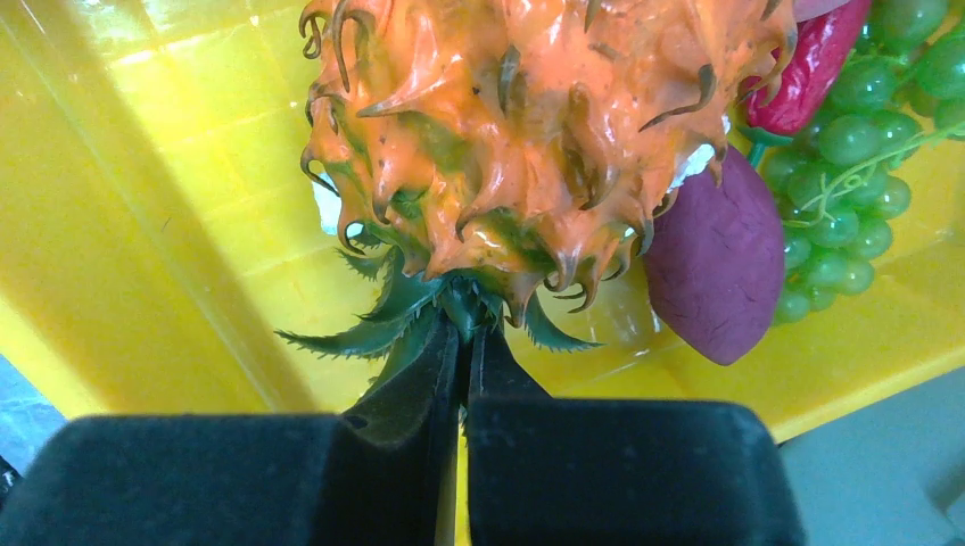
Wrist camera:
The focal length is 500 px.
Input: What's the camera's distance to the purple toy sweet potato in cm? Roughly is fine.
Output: 17 centimetres
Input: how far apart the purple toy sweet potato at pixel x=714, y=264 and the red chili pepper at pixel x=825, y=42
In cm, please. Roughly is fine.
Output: 8 centimetres
